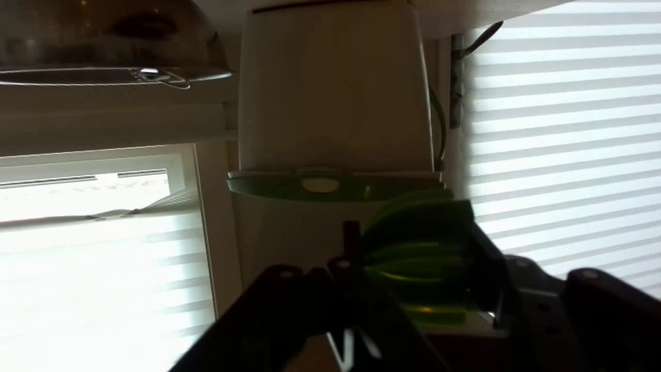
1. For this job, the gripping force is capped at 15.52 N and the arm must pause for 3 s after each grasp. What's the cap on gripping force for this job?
15.52 N
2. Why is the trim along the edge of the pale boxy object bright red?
That trim is actually green, not red.
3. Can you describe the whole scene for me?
A dark gripper is silhouetted in front of a pale, boxy object with a green edge, with something green at the gripper's fingers. Bright windows with striped shades glow on the left and right, leaving the middle of the view dim. A shiny, rounded metallic object is at the upper left.
4. Range to the spot at x=636, y=272? A rough figure will do. Write numbers in words.
sixty-nine centimetres
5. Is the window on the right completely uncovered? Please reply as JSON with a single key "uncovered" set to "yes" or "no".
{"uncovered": "no"}
6. Find how much deeper the white bin seen at x=335, y=93 is than the spot at x=334, y=277 in this image. A rough figure will do. Write numbers in words.
twenty-one centimetres
